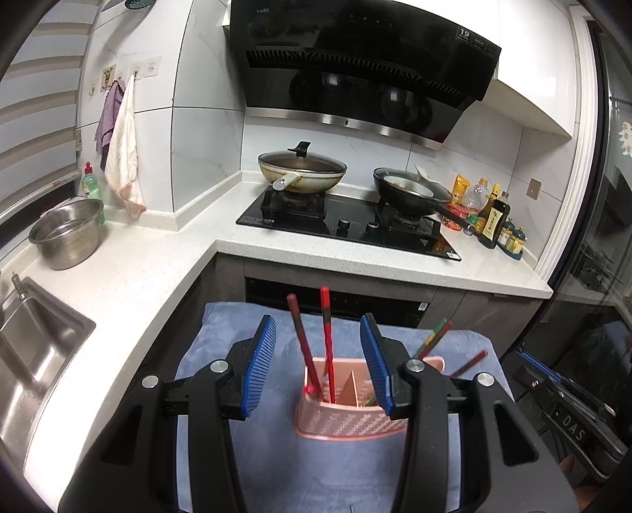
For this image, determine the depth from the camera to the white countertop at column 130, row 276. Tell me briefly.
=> It's roughly 43.4 cm from the lens.
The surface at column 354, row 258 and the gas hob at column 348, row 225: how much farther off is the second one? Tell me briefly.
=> I'd say 10.2 cm.
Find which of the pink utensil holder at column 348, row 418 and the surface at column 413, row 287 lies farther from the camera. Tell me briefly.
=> It's the surface at column 413, row 287.
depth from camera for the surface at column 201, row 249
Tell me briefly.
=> 57.2 cm from the camera.
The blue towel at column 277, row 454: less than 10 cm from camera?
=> No
